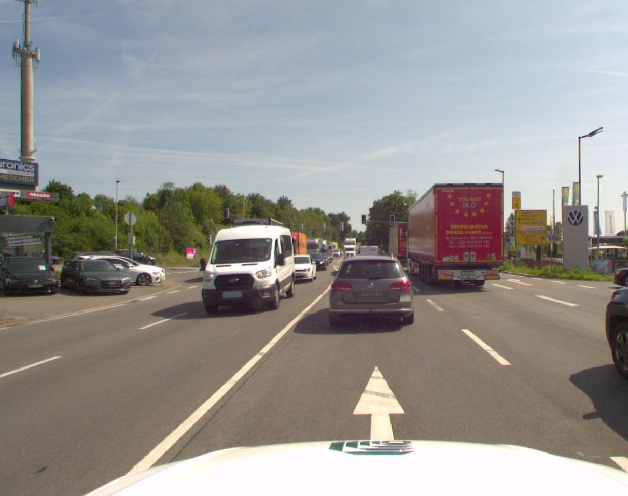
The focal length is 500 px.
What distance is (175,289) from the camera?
26.5 metres

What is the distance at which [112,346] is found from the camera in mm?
9478

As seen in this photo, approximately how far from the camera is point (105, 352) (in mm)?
8797

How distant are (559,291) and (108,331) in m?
14.1

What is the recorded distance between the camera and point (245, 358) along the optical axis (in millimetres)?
7409

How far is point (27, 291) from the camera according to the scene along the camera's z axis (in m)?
20.8

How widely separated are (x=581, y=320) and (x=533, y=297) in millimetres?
5404

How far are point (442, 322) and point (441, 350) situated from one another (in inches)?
122

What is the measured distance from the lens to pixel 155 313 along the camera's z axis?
587 inches

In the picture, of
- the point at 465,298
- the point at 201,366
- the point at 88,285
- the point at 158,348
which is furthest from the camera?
the point at 88,285

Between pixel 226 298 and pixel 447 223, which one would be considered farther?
pixel 447 223

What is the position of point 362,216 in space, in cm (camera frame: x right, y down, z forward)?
(698, -428, 6926)

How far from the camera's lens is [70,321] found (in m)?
13.9

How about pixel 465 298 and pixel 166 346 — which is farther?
pixel 465 298

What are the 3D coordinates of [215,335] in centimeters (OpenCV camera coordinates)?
(-183, 165, 988)

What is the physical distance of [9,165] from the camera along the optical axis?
228 ft

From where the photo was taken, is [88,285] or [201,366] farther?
[88,285]

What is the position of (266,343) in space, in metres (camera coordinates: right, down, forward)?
(-0.75, 1.56, 8.47)

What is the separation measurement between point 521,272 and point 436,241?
13649 millimetres

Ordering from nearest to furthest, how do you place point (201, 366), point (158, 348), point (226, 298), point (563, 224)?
point (201, 366) → point (158, 348) → point (226, 298) → point (563, 224)

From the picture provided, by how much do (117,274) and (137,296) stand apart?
1.21 m

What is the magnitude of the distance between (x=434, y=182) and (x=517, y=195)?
19.1 metres

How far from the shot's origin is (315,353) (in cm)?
752
